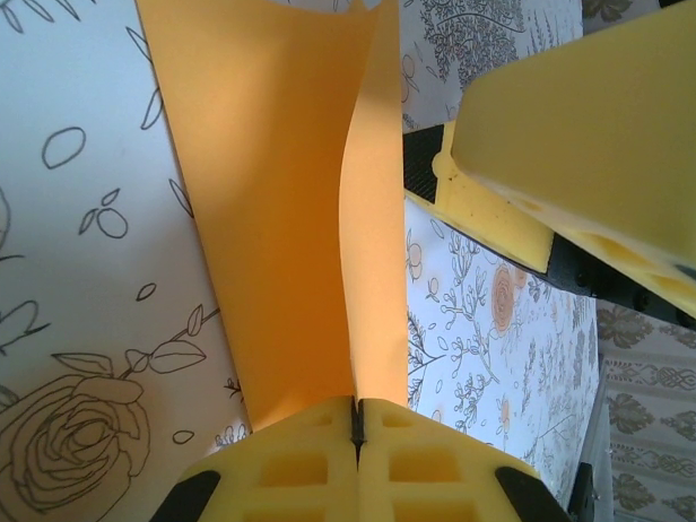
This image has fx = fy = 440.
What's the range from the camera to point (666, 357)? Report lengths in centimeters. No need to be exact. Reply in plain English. From where the picture was taken, point (666, 357) is about 58 cm away.
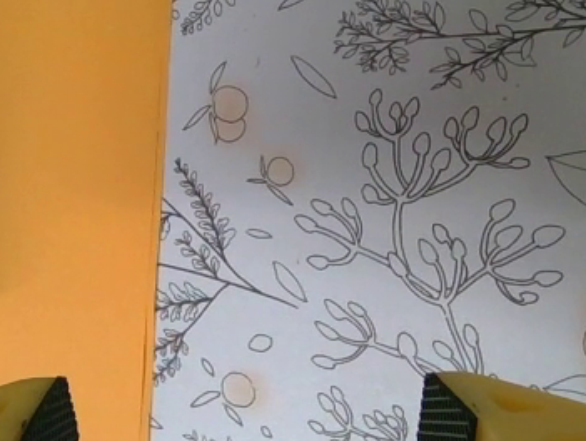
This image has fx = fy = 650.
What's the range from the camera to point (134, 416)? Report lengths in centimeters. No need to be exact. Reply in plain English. From where the picture was taken, point (134, 416) is about 17 cm away.
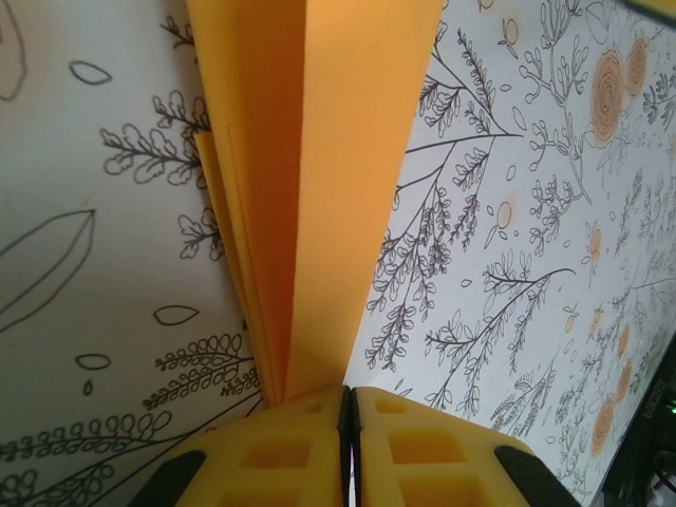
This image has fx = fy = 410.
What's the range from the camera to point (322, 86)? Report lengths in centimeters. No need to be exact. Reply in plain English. From where the picture was taken, point (322, 86) is about 6 cm away.
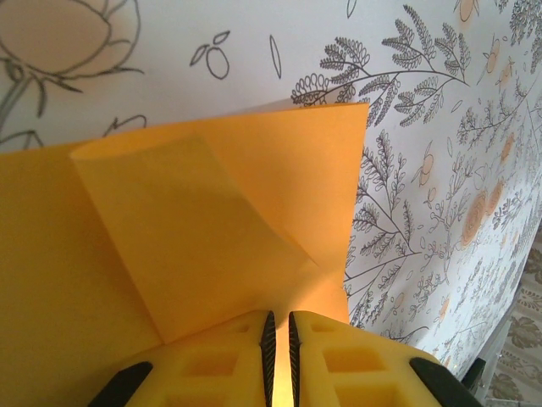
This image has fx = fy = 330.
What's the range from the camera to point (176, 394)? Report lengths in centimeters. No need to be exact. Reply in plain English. From where the picture was taken, point (176, 394) is about 6 cm away.
